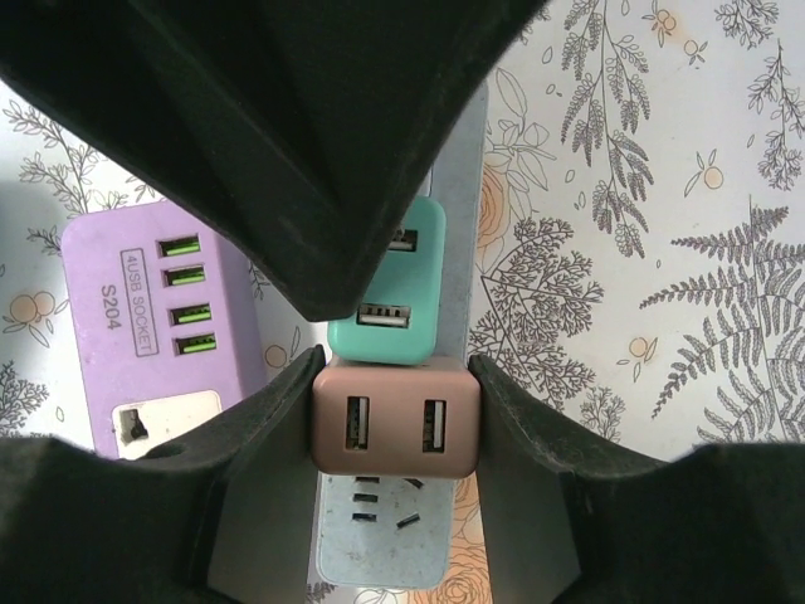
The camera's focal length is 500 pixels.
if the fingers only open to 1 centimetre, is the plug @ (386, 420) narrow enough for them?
No
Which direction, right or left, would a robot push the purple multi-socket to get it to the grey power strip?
right
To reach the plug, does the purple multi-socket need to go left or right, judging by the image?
right
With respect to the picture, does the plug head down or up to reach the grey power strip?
down
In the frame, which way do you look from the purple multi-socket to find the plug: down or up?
down
